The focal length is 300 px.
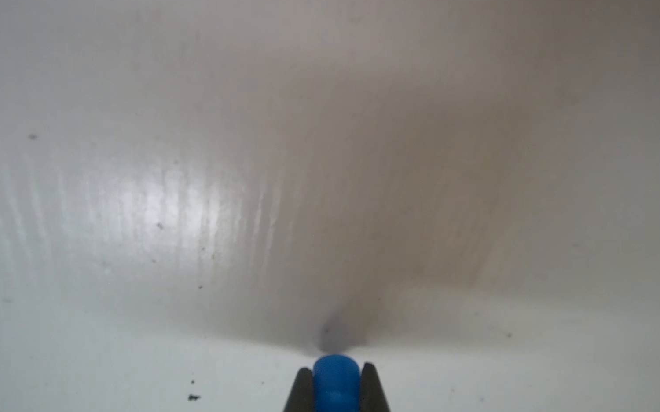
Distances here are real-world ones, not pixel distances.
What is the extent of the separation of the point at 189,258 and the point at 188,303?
0.051ft

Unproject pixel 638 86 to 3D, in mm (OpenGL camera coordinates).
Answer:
(83, 30, -81)

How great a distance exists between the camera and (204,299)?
92 millimetres

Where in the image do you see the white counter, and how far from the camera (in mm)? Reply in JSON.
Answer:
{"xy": [82, 187], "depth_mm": 75}

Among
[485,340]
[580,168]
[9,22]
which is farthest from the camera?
[485,340]

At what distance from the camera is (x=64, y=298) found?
0.086m

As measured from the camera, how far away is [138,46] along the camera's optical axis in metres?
0.065

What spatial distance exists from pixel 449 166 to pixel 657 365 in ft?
0.448

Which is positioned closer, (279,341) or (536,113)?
(536,113)

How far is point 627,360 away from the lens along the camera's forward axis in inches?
4.82

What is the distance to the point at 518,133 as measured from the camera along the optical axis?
8.3 cm

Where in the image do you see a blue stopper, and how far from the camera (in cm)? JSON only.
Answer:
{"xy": [336, 411], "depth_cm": 8.2}

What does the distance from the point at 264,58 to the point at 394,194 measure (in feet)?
0.155

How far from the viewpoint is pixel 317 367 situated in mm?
93

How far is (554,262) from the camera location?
10.0 cm

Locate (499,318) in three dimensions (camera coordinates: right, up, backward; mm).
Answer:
(62, -39, -108)

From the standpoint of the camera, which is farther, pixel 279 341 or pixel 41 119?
pixel 279 341

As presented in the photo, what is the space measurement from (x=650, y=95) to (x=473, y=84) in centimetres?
5.1

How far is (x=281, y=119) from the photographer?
7.4 centimetres
